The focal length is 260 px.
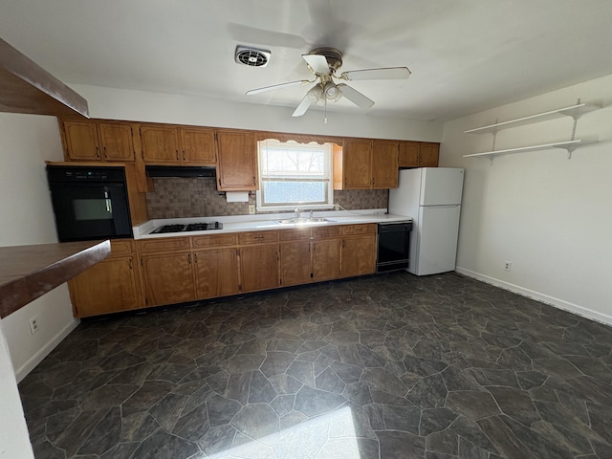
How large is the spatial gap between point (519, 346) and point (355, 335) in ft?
4.87

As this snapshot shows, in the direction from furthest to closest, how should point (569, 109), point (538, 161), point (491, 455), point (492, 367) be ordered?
1. point (538, 161)
2. point (569, 109)
3. point (492, 367)
4. point (491, 455)

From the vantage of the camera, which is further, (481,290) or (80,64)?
(481,290)

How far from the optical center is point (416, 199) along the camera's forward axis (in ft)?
13.1

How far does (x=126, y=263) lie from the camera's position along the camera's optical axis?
284 cm

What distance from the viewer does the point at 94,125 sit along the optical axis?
2770 mm

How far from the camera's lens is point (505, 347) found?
7.71 ft

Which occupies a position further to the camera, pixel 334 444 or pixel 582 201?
pixel 582 201

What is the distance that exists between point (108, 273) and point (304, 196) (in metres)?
2.70

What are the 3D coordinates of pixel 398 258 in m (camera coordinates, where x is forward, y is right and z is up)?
(4.12, 1.48, -0.47)

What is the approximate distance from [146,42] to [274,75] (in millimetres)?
1055

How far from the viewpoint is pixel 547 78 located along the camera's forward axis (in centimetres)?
263

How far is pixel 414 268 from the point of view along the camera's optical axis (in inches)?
162

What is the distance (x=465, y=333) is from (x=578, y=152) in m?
2.35

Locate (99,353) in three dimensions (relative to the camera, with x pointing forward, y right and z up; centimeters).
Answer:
(233, -187, -112)

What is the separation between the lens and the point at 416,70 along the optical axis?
7.93 ft

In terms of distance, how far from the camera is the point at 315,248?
143 inches

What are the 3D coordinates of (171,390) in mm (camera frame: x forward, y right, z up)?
(1909, -998, -1196)

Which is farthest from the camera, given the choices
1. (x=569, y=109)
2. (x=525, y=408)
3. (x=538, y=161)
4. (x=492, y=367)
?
(x=538, y=161)

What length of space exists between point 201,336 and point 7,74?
264cm

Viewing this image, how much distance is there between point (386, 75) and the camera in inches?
74.0

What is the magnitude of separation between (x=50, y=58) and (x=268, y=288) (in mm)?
3043

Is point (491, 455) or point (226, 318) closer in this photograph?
point (491, 455)
